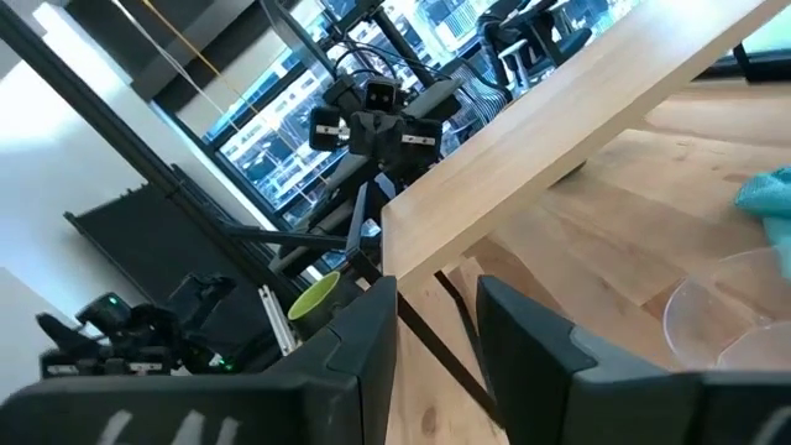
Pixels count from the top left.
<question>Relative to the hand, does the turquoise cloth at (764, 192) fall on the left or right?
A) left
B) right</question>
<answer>B</answer>
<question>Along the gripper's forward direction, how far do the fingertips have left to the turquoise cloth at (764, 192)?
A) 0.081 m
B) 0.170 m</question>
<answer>B</answer>
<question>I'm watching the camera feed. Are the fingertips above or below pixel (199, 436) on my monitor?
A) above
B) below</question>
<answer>A</answer>
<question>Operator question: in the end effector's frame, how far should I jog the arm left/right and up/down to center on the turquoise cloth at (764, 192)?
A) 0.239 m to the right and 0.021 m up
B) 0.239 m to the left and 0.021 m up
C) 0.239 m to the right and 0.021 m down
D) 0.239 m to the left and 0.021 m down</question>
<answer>C</answer>
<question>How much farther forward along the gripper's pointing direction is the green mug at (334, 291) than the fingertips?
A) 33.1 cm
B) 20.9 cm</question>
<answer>A</answer>
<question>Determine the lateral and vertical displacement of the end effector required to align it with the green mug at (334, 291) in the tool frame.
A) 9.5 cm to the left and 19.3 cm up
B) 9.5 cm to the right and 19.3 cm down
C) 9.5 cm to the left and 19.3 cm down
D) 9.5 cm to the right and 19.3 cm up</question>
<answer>C</answer>
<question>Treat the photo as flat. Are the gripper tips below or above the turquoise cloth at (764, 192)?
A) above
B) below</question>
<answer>B</answer>
